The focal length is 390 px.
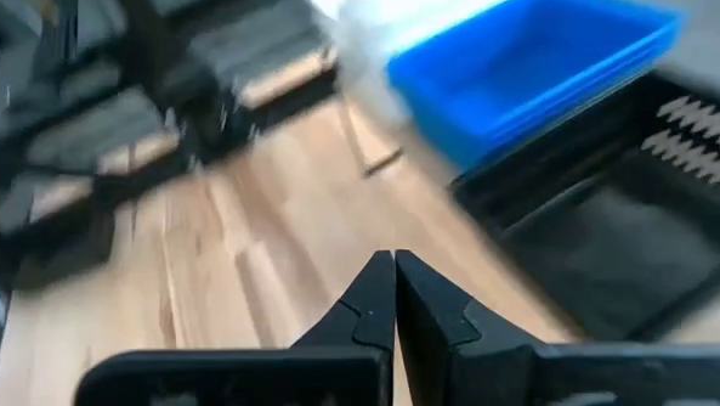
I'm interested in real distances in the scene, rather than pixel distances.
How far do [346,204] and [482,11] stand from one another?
0.940ft

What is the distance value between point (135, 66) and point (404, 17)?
85.9 cm

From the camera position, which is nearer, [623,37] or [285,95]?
[623,37]

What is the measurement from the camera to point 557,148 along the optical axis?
0.250 metres

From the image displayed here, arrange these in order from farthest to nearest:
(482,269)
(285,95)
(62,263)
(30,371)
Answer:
(285,95)
(62,263)
(30,371)
(482,269)

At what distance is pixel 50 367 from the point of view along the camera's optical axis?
47.0cm

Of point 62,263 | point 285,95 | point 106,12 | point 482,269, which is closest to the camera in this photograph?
point 482,269

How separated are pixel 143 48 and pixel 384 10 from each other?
37.5 cm

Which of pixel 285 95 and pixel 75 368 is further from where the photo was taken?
pixel 285 95

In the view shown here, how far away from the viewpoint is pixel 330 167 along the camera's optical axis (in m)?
0.580

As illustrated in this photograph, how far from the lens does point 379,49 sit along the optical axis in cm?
29.0

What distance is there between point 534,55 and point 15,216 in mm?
813

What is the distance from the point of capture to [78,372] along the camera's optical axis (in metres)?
0.455

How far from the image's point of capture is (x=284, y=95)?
726mm

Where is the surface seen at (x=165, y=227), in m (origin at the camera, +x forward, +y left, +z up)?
(0.587, 0.289, -0.037)

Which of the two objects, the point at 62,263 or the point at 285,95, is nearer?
the point at 62,263

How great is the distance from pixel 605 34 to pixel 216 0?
0.877m

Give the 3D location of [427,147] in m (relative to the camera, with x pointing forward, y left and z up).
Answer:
(0.328, -0.056, 0.046)

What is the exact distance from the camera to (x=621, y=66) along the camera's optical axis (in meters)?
0.239

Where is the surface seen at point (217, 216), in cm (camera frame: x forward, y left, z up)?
(57.3, 20.6, -2.0)

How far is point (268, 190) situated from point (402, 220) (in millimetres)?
216

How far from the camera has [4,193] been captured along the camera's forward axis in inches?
25.97

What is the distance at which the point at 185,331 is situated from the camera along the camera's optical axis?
45.4 centimetres
